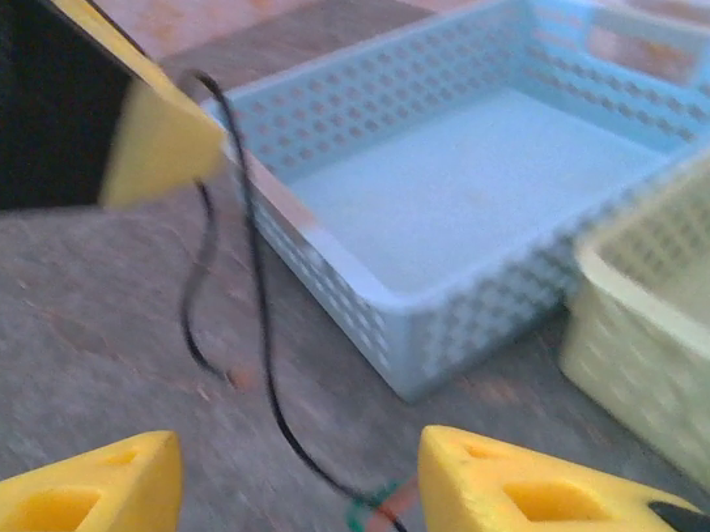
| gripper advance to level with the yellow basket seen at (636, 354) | 4 in |
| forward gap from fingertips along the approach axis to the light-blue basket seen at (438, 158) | 12 in |
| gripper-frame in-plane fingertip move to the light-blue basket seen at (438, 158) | right by 4 in, down by 1 in |
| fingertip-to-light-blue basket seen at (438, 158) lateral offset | right by 4 in |
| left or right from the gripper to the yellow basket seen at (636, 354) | right |
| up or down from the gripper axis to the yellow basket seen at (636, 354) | down |
